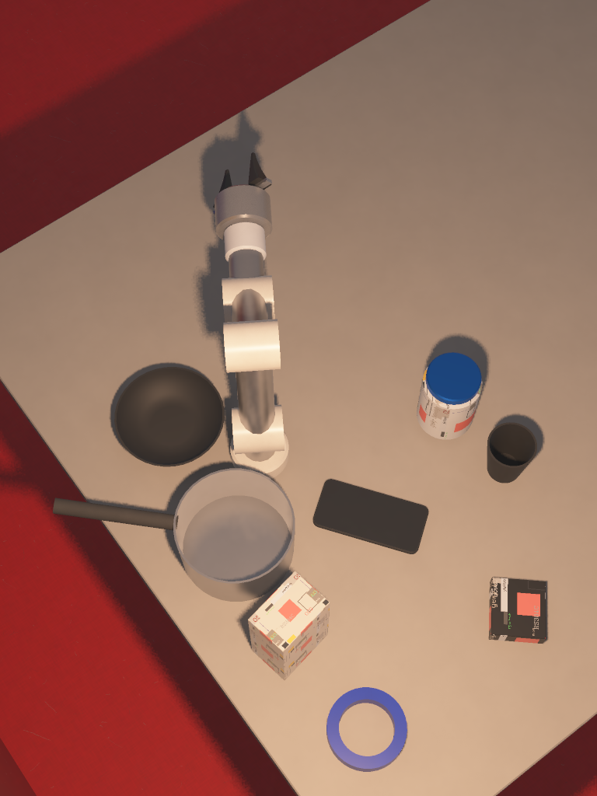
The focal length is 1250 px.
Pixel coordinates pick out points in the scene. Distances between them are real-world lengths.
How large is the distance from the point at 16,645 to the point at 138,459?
86.3cm

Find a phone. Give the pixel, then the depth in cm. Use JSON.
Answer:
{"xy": [371, 516], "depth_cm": 184.3}

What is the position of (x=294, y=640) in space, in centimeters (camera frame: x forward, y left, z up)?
(160.9, 0.5, -31.1)

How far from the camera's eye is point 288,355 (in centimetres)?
196.8

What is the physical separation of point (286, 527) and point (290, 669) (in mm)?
217

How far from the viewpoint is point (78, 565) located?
2.60 metres

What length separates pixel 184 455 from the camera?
1.88 meters

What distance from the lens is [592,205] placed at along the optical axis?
2.09 m

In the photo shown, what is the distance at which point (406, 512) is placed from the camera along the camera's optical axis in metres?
1.84

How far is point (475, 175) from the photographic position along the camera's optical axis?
6.946ft

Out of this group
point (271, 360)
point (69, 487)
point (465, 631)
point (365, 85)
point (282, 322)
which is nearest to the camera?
point (271, 360)

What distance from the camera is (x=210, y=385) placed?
6.244 ft

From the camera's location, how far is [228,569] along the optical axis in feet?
5.95

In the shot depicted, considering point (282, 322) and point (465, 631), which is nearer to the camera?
point (465, 631)

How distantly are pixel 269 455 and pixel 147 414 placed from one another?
0.21 metres

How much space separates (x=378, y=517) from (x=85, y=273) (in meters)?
0.63

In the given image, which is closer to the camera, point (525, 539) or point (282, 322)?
point (525, 539)

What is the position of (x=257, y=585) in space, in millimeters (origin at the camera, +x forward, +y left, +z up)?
(1743, 57, -261)
